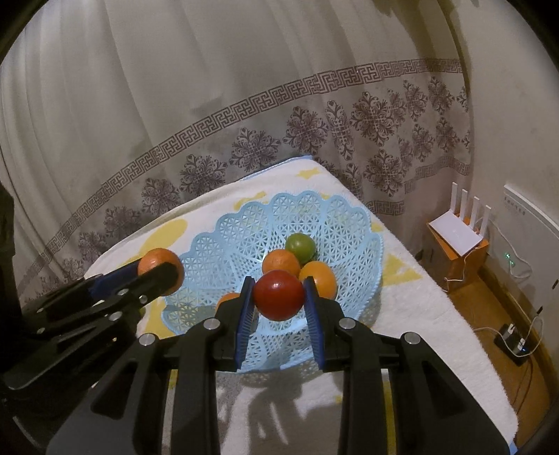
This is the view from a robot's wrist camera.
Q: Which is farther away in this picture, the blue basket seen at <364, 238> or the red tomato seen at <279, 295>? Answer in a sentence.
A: The blue basket is further away.
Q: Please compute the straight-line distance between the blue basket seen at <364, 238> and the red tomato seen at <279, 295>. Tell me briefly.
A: 0.113 m or so.
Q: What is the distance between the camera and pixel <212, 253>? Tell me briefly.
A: Around 0.261 m.
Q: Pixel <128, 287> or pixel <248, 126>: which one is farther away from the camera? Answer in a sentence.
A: I'd go with pixel <248, 126>.
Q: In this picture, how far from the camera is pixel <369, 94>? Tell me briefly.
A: 0.418 m, roughly.
